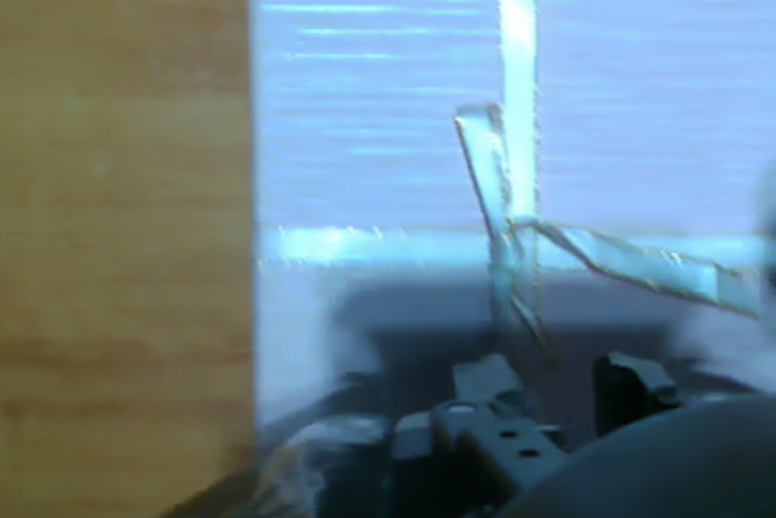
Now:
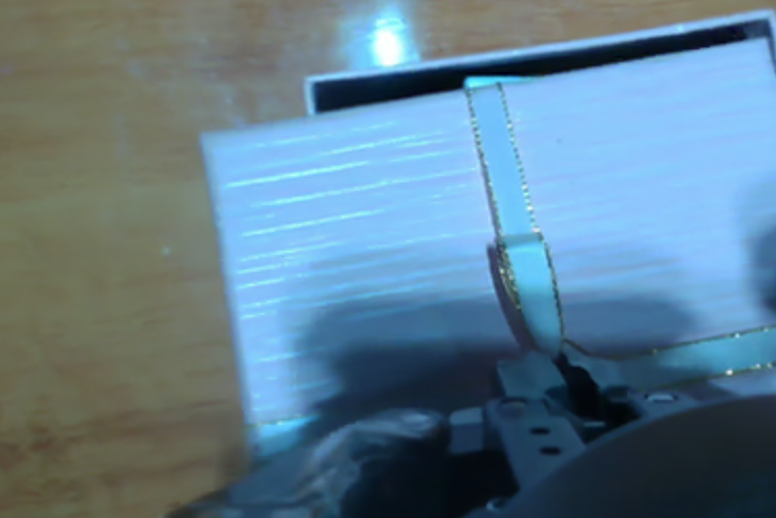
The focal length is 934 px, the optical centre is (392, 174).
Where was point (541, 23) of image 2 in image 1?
out of view
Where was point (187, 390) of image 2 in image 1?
[101, 322]
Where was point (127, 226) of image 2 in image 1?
[58, 138]
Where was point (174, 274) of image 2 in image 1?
[103, 196]
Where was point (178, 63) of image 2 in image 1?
out of view
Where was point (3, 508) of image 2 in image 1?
out of view
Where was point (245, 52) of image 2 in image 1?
out of view
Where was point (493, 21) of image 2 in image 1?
out of view
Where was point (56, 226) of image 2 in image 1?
out of view
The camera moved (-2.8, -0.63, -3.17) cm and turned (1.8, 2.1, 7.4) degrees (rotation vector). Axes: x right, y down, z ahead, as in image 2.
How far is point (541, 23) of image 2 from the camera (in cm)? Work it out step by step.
Same point in image 1: out of view, so can't triangulate
Depth by eye ≈ 35.9 cm
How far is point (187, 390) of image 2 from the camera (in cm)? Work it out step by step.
Same point in image 1: (101, 322)
Lens distortion: small
With the camera's turn undone = (101, 322) rotated by (-1.8, -2.1, -7.4) degrees = (85, 393)
Parallax in x = 85 - 187 = -102 px
Pixels from centre = 85 - 392 = -307 px
Depth = (focal length · move right - pixels from centre · move ahead) / parallax = (934 · (-2.8) - (-307) · (-3.17)) / (-102) = (-2615.2 - 973.19) / (-102) = -3588.39 / (-102) = 35.2 cm
